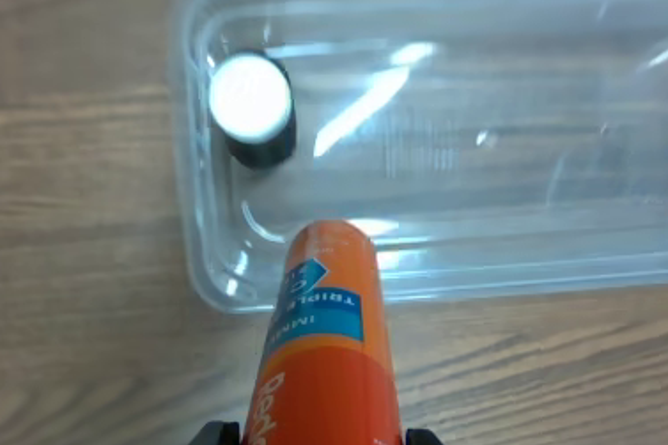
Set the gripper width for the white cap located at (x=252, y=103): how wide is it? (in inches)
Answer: I'd estimate 1.2 in.
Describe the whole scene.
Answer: A clear plastic container sits on a wood-grain surface, with a small dark cylinder that has a white top standing in its corner. In the foreground, an orange tube with a blue label is at the gripper, in front of the container's near edge. The image is a little blurry, and bright reflections show on the plastic.
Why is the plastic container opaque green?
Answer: The plastic container is actually clear, not opaque green.
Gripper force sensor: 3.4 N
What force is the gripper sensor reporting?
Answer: 3.4 N
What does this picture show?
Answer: It shows an orange tube at a gripper near a clear plastic container that holds a small white-topped cylinder, all above a wood-grain surface.
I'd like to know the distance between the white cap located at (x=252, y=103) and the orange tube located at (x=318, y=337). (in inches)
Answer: Around 4.9 in.
